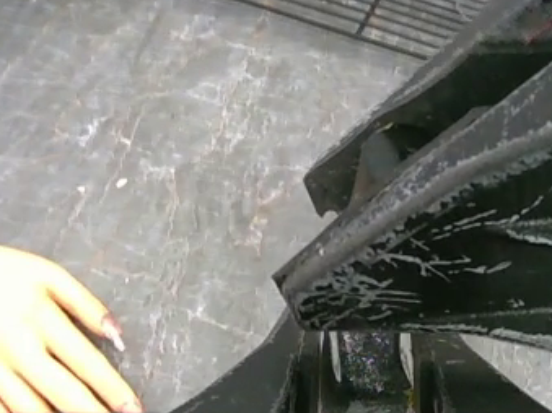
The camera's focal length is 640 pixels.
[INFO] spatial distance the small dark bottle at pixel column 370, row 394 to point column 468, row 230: 4.3 centimetres.
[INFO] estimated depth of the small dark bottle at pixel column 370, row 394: 10.8 centimetres.
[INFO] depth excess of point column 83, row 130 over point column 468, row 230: 43.5 centimetres.
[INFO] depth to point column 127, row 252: 45.0 centimetres.
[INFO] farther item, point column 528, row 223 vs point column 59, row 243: Point column 59, row 243.
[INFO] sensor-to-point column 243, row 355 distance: 40.5 centimetres.
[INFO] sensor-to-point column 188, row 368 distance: 40.1 centimetres.
